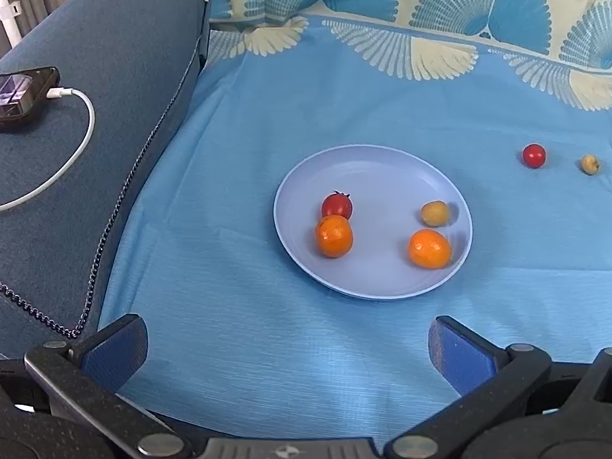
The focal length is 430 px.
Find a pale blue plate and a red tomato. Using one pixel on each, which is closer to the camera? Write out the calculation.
Pale blue plate: pixel (373, 170), depth ≈ 47.0 cm
Red tomato: pixel (337, 205), depth ≈ 41.7 cm
Comparison: 41.7 < 47.0
Closer to the camera: red tomato
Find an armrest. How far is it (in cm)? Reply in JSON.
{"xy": [28, 182], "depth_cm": 28.0}
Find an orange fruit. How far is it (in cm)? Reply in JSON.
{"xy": [334, 236], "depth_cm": 38.4}
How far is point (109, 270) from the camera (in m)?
0.358
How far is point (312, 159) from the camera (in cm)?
46.1
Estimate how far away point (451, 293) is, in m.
0.377
